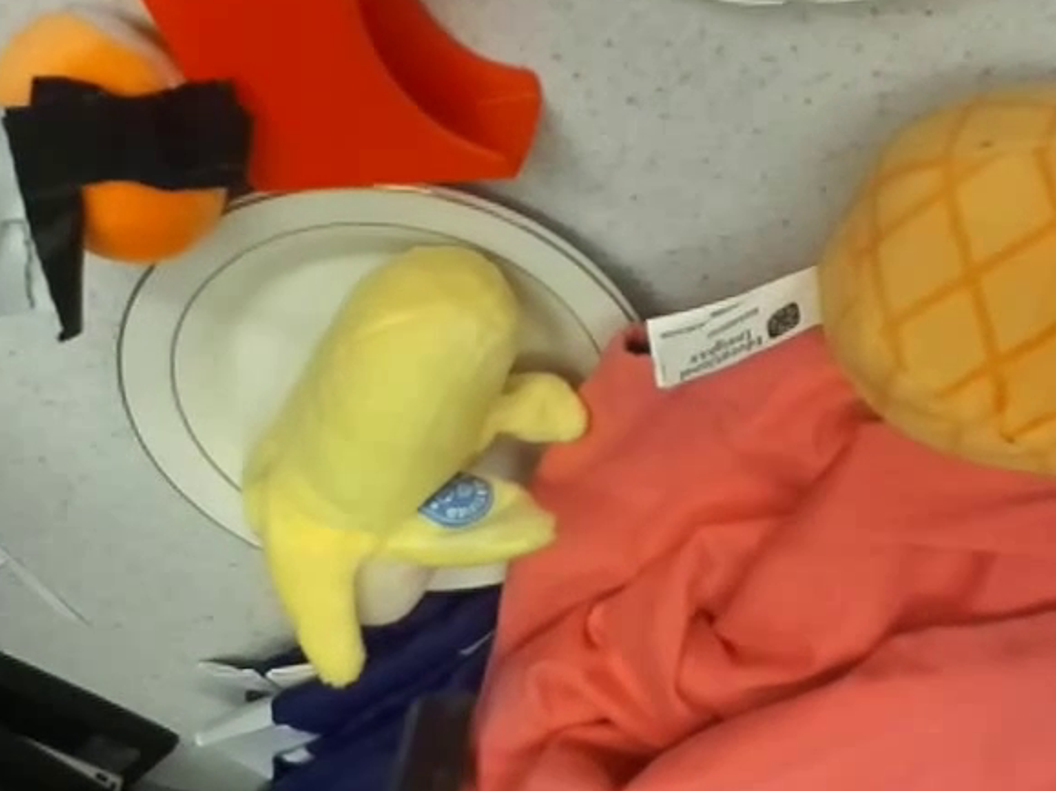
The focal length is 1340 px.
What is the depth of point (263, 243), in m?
0.34
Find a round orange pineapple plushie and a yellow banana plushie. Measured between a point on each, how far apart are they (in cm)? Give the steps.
Round orange pineapple plushie: pixel (1053, 274), depth ≈ 27.5 cm
Yellow banana plushie: pixel (405, 401), depth ≈ 32.4 cm
Difference in the image plane ≈ 14.1 cm
Depth difference = 32.4 - 27.5 = 4.9 cm
Total distance = sqrt(difference in the image plane^2 + depth difference^2) = sqrt(14.1^2 + 4.9^2) = 14.9 cm
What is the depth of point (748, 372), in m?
0.36
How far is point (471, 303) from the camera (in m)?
0.32
